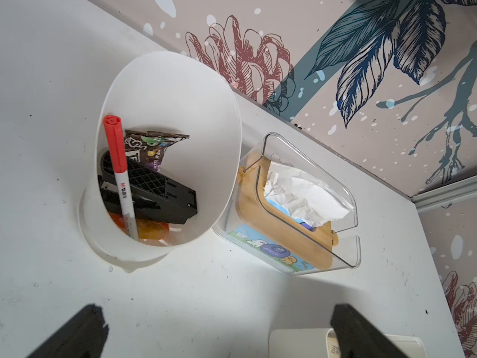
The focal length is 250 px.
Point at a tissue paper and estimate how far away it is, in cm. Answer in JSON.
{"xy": [294, 189], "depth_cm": 32.4}
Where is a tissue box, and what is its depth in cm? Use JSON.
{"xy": [254, 224], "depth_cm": 30.4}
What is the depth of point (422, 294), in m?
0.591
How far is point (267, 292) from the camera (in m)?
0.356
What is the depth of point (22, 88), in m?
0.288
